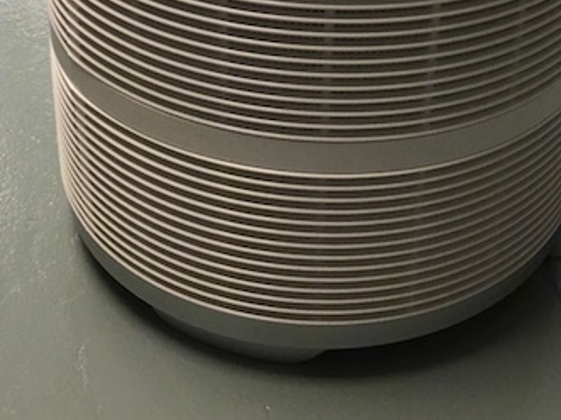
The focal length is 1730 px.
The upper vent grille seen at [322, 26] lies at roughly 1.3 m from the camera.
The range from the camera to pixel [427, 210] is 1.4 m.
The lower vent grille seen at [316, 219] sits 1.4 m from the camera.
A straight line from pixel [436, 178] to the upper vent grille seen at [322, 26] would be 0.2 m long.
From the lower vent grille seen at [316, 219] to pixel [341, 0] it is 0.2 m.
